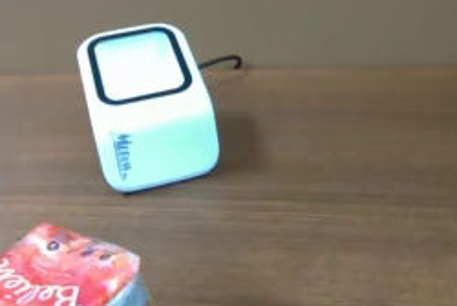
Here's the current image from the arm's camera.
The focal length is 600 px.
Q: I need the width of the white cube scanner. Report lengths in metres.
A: Around 0.087 m
